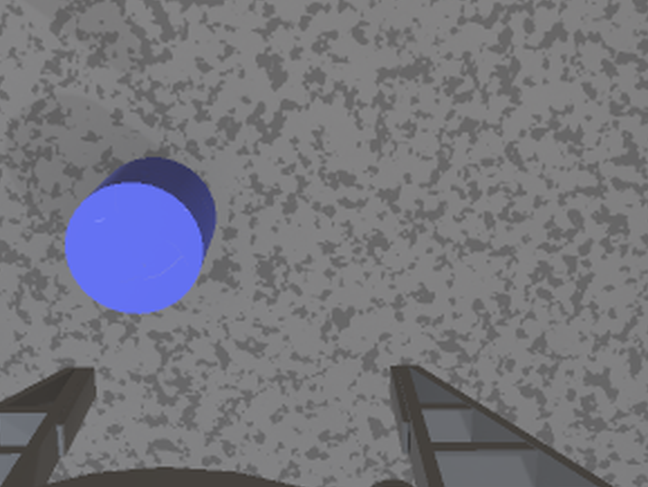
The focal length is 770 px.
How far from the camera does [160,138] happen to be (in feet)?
0.611

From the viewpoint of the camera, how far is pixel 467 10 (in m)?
0.177

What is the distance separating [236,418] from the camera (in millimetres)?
212

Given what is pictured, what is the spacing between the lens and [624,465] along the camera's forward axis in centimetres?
21.9

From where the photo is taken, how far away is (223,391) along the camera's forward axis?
209mm

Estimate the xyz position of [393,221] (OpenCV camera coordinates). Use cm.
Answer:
(1.7, -0.6, 19.4)

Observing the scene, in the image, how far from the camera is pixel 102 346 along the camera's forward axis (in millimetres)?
204

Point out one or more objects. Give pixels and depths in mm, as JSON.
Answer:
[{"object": "cap", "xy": [142, 236], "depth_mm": 169}]

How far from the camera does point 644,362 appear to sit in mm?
208

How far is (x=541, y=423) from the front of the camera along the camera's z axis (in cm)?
21.4
